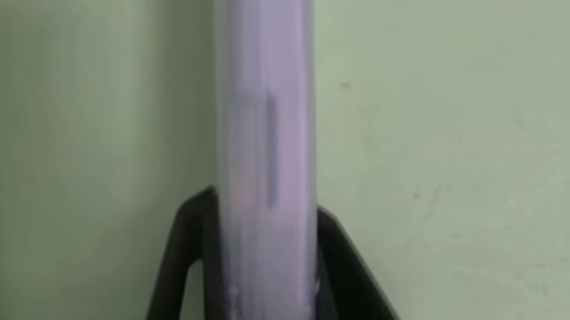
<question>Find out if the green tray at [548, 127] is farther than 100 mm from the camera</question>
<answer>Yes.</answer>
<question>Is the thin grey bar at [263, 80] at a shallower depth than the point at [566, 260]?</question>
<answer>Yes.</answer>
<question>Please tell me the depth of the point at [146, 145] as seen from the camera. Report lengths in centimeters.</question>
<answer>Estimated at 12.8 cm.</answer>
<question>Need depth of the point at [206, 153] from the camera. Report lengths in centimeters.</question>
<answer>About 12.9 cm.</answer>
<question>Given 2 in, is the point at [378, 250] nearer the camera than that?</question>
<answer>No.</answer>
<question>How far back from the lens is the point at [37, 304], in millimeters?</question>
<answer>That's 120 mm.</answer>
